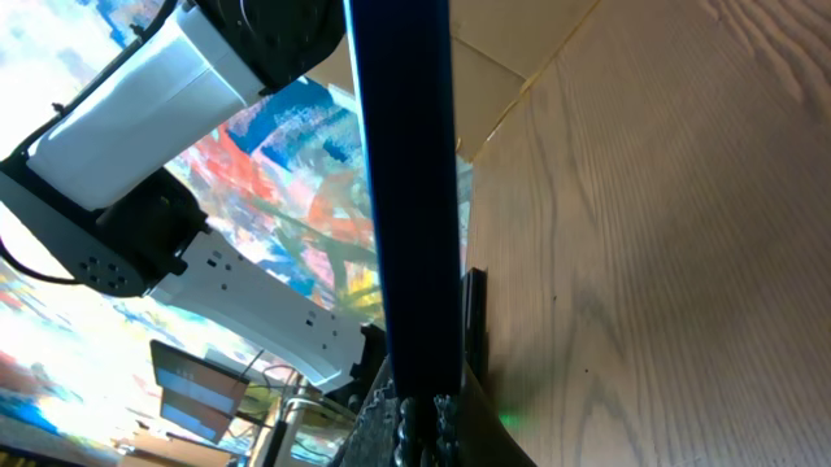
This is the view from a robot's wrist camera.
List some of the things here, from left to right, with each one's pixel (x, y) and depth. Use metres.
- computer monitor: [201, 397]; 1.797 m
- colorful abstract painting: [283, 179]; 1.060 m
- cardboard box: [483, 88]; 0.810 m

